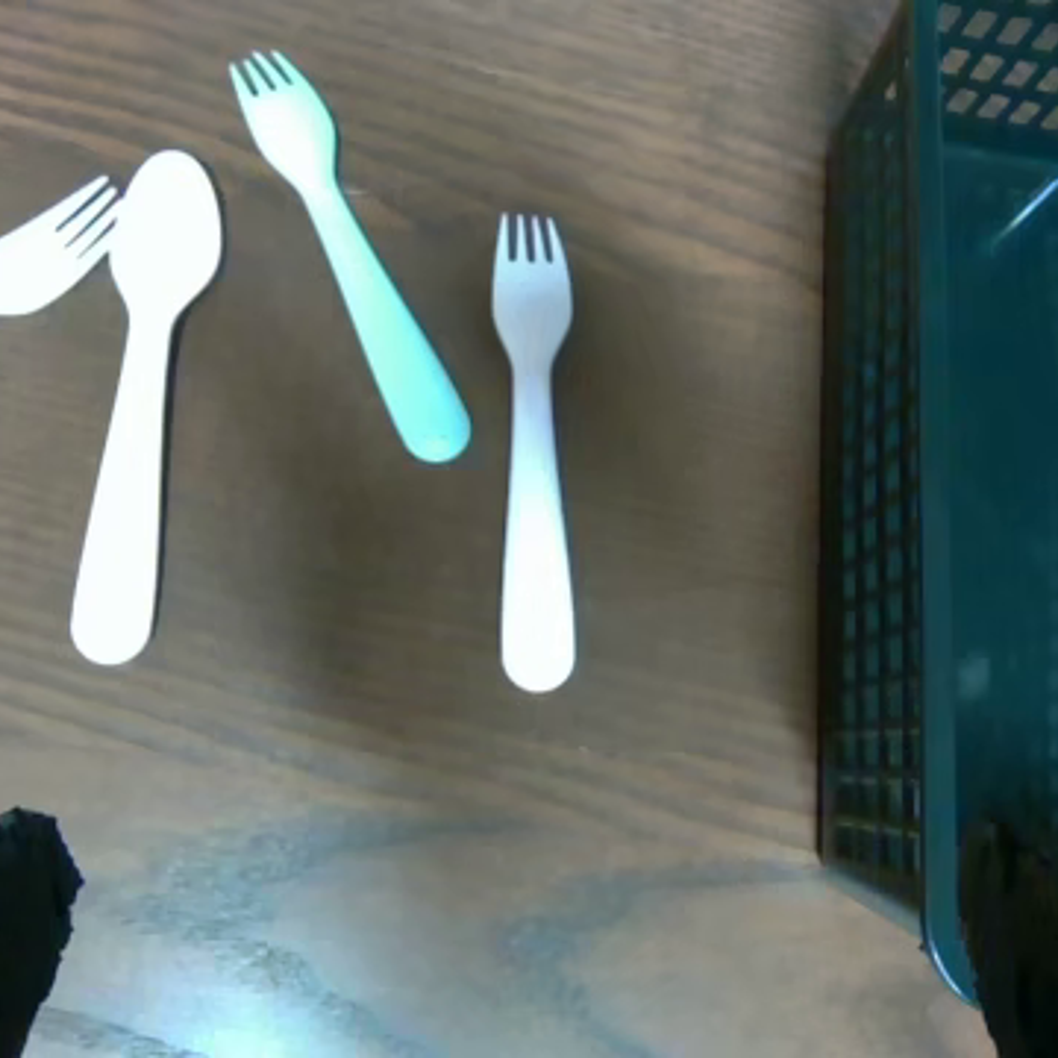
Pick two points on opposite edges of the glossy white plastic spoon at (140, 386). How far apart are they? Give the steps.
Real size ≈ 16.6 cm
Edge pixels: (91, 658), (184, 153)
Apparent size = √((184 − 91)² + (658 − 153)²) = 513 px
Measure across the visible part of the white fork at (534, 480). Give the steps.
Real size ≈ 15.8 cm
Edge pixels: (532, 218), (536, 691)
Apparent size = √((536 − 532)² + (691 − 218)²) = 473 px
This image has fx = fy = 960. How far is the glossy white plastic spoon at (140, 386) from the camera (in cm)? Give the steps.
Distance = focal length × real size / apparent size = 960 × 16.6 / 513 = 31.1 cm
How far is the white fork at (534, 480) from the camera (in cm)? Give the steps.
Distance = focal length × real size / apparent size = 960 × 15.8 / 473 = 32.1 cm
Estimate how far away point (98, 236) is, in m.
0.304
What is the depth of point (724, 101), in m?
0.346
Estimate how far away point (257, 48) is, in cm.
32.9
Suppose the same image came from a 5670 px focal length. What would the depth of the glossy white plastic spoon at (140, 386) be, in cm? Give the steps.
Distance = focal length × real size / apparent size = 5670 × 16.6 / 513 = 183.5 cm
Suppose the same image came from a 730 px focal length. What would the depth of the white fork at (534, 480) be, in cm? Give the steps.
Distance = focal length × real size / apparent size = 730 × 15.8 / 473 = 24.4 cm
